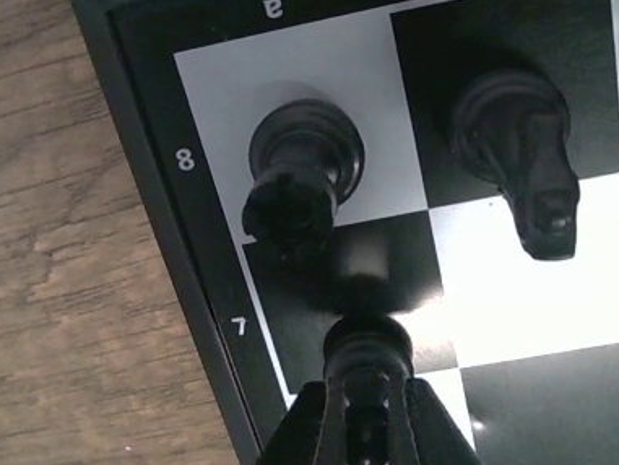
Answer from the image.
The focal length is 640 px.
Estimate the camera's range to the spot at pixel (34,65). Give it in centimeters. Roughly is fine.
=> approx. 12 cm
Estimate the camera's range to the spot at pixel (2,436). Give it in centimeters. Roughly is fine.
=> approx. 15 cm
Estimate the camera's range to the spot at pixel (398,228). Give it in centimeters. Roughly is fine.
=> approx. 10 cm
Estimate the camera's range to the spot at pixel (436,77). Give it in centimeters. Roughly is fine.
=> approx. 9 cm
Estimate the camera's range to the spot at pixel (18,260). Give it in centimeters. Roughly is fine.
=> approx. 13 cm
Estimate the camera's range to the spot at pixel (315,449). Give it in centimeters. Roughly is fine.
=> approx. 7 cm
